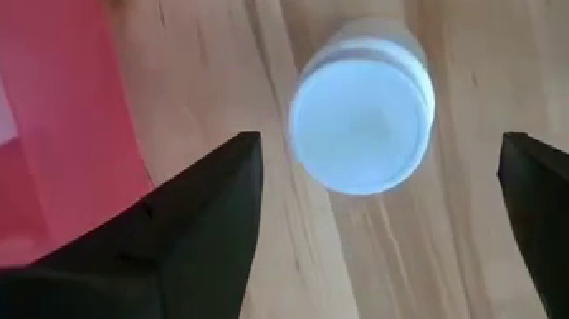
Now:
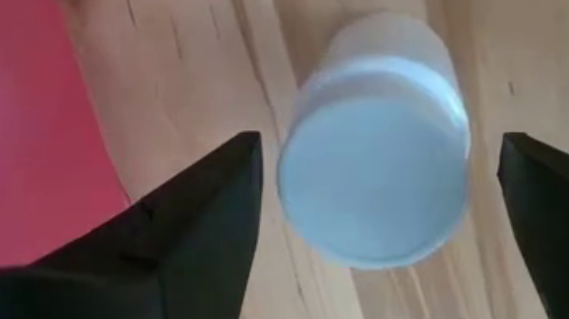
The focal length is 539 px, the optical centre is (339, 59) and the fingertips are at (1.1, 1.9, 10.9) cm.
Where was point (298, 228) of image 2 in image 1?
[298, 161]
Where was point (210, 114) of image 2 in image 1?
[225, 102]
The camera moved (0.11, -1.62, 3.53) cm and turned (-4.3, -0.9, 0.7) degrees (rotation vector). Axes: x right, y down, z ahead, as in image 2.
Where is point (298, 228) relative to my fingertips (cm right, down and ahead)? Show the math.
In image 1: (298, 161)
Lens distortion: small
Without the rotation = (298, 161) rotated by (4.3, 0.9, -0.7) degrees = (308, 120)
Parallax in y = 120 − 228 = -108 px
Pixels from centre = 120 − 59 = 61 px
Depth = (focal length × move down − pixels from centre × move ahead) / parallax = (539 × (-1.62) − 61 × 3.53) / (-108) = (-873.18 − 215.33) / (-108) = -1088.51 / (-108) = 10.1 cm
Right of the camera = (x − centre x) × depth / focal length = (298 − 339) × 10.1 / 539 = -0.8 cm
Down from the camera = (y − centre y) × depth / focal length = (228 − 59) × 10.1 / 539 = 3.2 cm
From the fingertips = (right, down, depth) − fingertips = (-0.8, 3.2, 10.1) − (1.1, 1.9, 10.9) = (-1.9, 1.3, -0.8) cm
Would closing now pinch that exact spot? yes
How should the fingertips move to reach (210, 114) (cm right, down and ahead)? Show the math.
In image 1: (225, 102)
Lens distortion: small
Without the rotation = (225, 102) rotated by (4.3, 0.9, -0.7) degrees = (234, 63)
Parallax in y = 63 − 114 = -51 px
Pixels from centre = 63 − 59 = 4 px
Depth = (focal length × move down − pixels from centre × move ahead) / parallax = (539 × (-1.62) − 4 × 3.53) / (-51) = (-873.18 − 14.12) / (-51) = -887.3 / (-51) = 17.4 cm
Right of the camera = (x − centre x) × depth / focal length = (210 − 339) × 17.4 / 539 = -4.2 cm
Down from the camera = (y − centre y) × depth / focal length = (114 − 59) × 17.4 / 539 = 1.8 cm
From the fingertips = (right, down, depth) − fingertips = (-4.2, 1.8, 17.4) − (1.1, 1.9, 10.9) = (-5.3, -0.1, 6.5) cm
Would closing now pinch that exact spot? no
